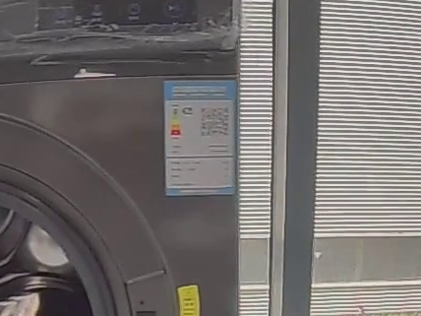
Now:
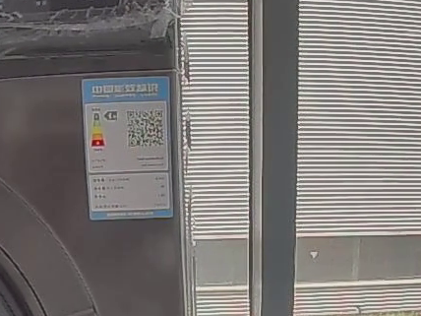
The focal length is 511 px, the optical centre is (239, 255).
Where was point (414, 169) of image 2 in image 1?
out of view
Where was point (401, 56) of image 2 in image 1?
[412, 62]
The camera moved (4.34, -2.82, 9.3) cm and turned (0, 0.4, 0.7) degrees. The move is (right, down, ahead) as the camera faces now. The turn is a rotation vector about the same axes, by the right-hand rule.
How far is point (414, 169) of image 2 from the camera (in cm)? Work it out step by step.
Match in image 1: out of view, so can't triangulate
Depth ≈ 108.8 cm
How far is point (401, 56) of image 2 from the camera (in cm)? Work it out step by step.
Match in image 1: (412, 62)
Lens distortion: too large to triangulate
Depth ≈ 100.9 cm
